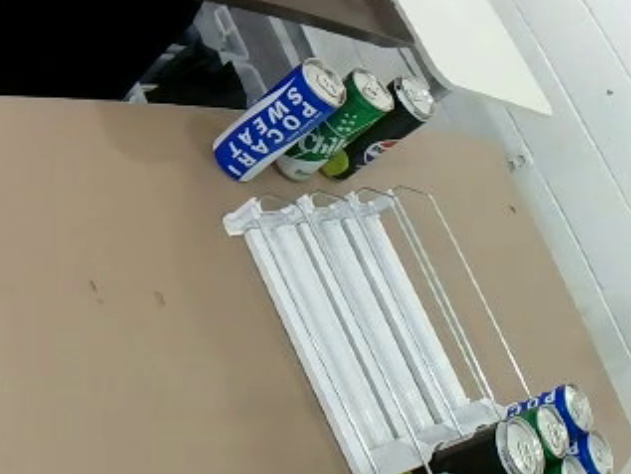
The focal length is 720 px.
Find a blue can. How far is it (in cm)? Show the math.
Position in the image: (309, 92)
Endpoints: (259, 99), (296, 141)
Size in the image = √((296 − 259)² + (141 − 99)²) = 56 px
Actual size ≈ 5.1 cm
Depth = focal length × actual size ÷ size in the image = 720 × 5.1 ÷ 56 = 65.6 cm
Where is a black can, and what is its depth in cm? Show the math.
Position in the image: (411, 94)
Endpoints: (348, 177), (424, 82)
Size in the image = √((424 − 348)² + (177 − 82)²) = 122 px
Actual size ≈ 13.1 cm
Depth = focal length × actual size ÷ size in the image = 720 × 13.1 ÷ 122 = 77.3 cm
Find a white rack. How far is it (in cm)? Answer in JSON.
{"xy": [395, 393], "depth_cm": 70.0}
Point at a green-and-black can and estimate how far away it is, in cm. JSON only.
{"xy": [367, 104], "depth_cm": 65.1}
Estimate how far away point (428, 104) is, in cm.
72.9
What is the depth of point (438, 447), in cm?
70.4
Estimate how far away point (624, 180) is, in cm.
200.2
